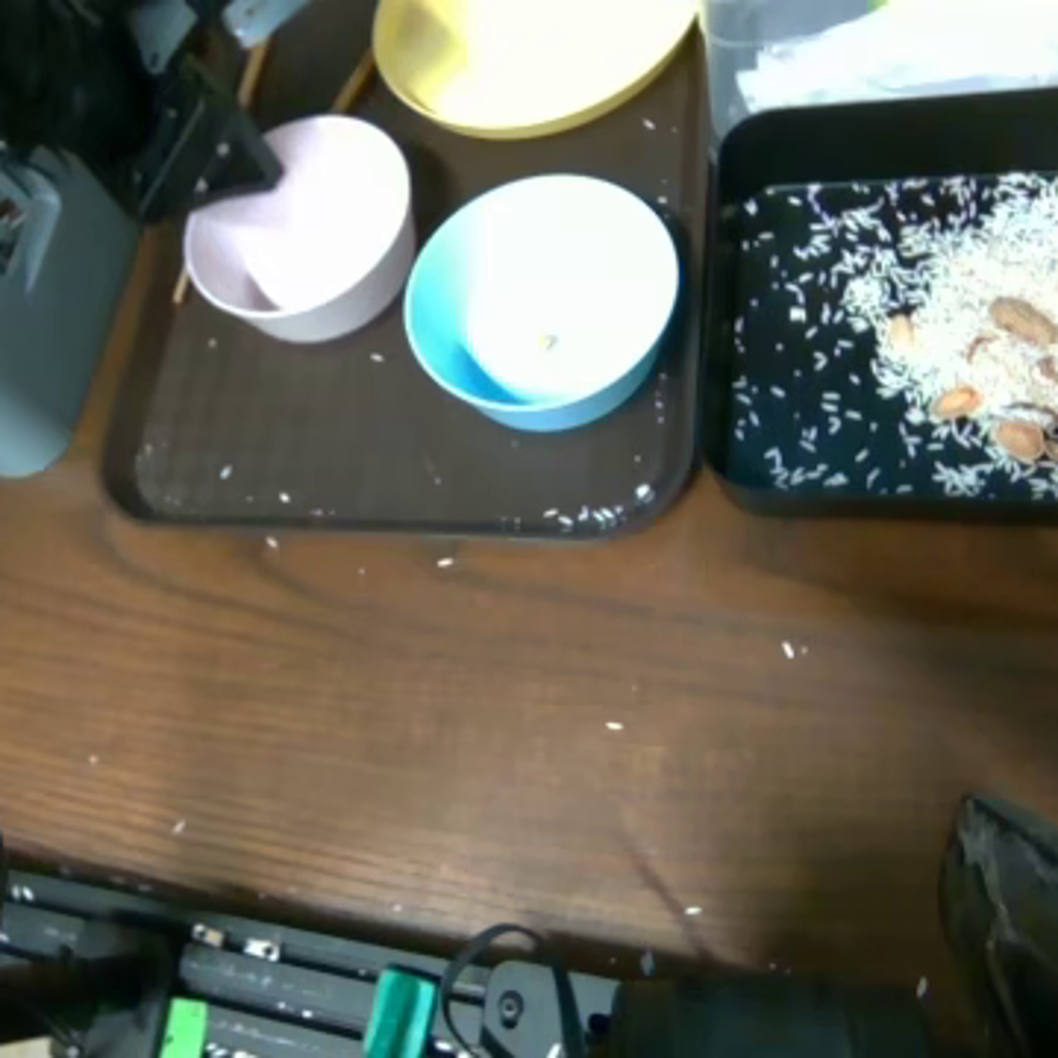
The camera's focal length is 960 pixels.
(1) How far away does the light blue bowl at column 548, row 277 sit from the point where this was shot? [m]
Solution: Roughly 0.451 meters.
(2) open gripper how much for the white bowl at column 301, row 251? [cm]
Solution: Approximately 11.5 centimeters.
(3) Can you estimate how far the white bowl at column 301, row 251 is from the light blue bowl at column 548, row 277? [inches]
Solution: ~5.8 inches
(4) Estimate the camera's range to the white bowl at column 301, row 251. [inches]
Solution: Looks like 20.4 inches.
